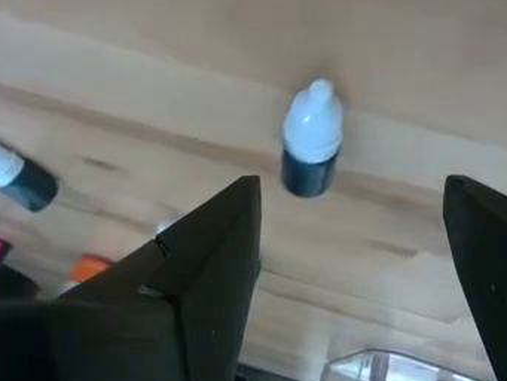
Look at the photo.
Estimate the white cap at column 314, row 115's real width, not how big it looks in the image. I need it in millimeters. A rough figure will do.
17 millimetres.

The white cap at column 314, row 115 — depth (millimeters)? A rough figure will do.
136 millimetres.

